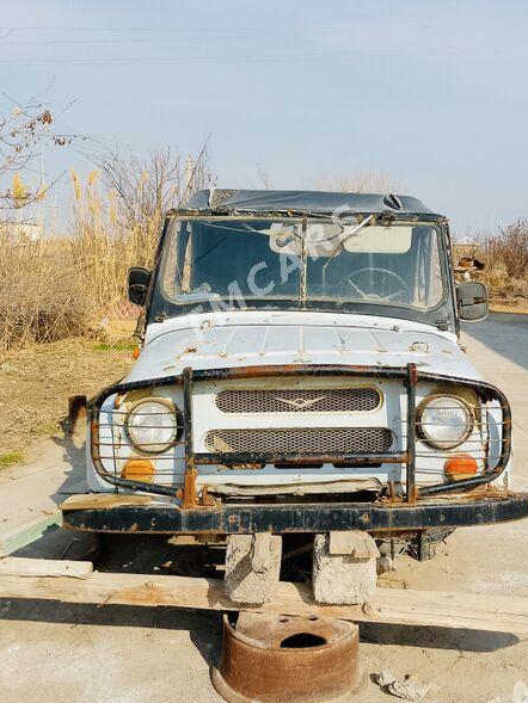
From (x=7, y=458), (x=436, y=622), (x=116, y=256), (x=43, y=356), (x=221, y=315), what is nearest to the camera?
(x=436, y=622)

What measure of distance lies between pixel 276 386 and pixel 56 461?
3.66m

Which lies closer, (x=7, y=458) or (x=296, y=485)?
(x=296, y=485)

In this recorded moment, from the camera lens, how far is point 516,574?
4.29 m

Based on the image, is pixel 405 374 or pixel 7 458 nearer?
pixel 405 374

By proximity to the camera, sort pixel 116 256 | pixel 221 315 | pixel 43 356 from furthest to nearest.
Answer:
pixel 116 256, pixel 43 356, pixel 221 315

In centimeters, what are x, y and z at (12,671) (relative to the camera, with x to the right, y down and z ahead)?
(-107, 136, 334)

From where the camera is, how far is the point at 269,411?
3.34 m

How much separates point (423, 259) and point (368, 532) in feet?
6.58

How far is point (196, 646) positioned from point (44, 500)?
7.33 ft

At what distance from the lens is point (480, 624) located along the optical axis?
2.95 m

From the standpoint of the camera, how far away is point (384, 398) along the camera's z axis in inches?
130

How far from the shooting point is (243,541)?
10.1 ft

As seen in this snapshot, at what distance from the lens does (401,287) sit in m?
4.52

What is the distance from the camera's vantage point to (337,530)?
3.04 m

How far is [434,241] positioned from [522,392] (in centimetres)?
540

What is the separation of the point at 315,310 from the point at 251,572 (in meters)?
1.78

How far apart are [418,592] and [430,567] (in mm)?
1391

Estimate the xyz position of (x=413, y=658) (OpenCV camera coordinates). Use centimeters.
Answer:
(67, 138, 349)

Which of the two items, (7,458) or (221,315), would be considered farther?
(7,458)

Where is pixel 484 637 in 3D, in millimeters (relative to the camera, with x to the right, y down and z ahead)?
(1058, 1374, 3708)

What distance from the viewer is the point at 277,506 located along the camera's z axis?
303 centimetres

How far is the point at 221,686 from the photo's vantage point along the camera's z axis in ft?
10.3
